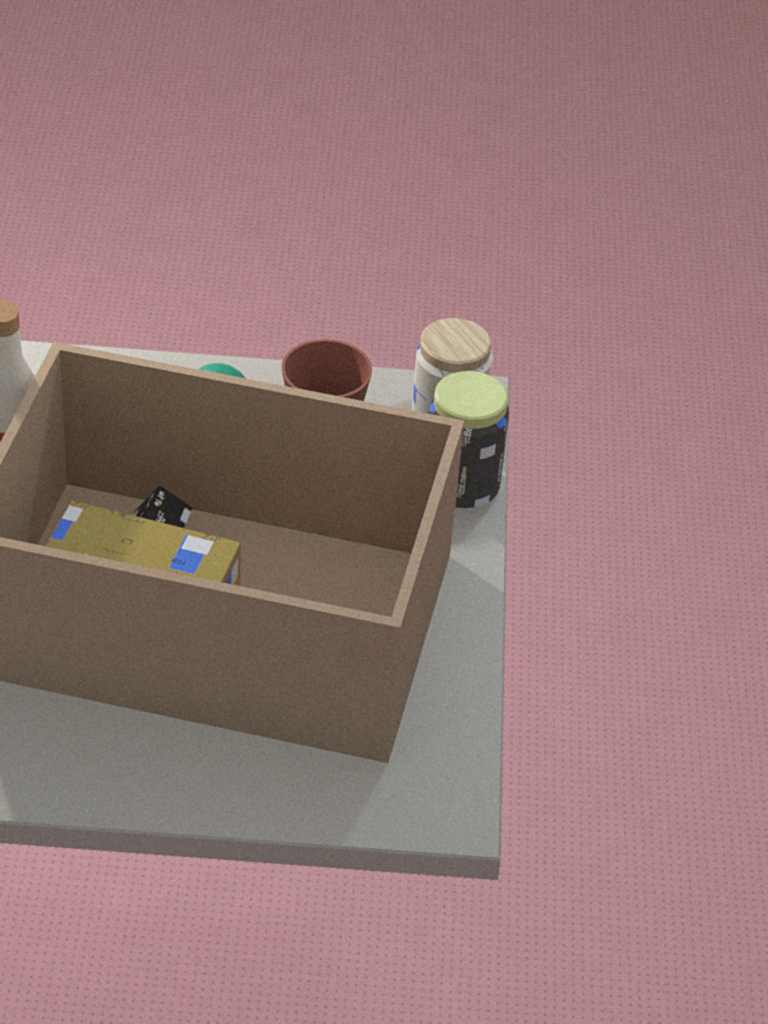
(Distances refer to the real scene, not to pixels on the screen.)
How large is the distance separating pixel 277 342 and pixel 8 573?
1698 millimetres

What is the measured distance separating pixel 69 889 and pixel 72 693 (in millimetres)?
873

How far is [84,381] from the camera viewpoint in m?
2.14

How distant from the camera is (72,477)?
2226 mm

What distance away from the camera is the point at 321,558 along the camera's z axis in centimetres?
218.2

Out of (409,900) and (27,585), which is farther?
(409,900)

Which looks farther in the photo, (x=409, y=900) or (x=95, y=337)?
(x=95, y=337)

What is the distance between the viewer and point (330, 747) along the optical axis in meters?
2.02

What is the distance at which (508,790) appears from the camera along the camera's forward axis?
9.863 feet

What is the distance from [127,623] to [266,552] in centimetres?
24.8

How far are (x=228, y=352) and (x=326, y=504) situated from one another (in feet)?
4.77

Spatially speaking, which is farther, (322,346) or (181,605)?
(322,346)

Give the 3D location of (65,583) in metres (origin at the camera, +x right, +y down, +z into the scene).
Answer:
(-0.264, 0.059, 1.950)

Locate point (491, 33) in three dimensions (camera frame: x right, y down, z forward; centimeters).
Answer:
(19.6, -87.1, 428.0)

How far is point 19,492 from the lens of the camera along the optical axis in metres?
2.08

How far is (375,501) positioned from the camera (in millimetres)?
2158

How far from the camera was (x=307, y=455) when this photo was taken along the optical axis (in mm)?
2138
